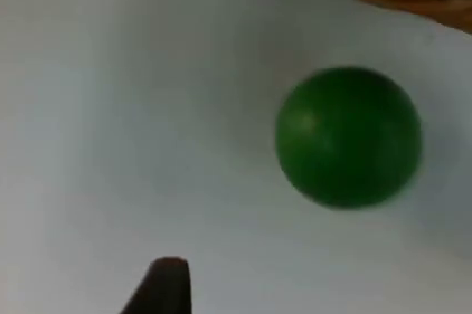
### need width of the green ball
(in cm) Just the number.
4.3

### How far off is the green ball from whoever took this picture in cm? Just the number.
19.5

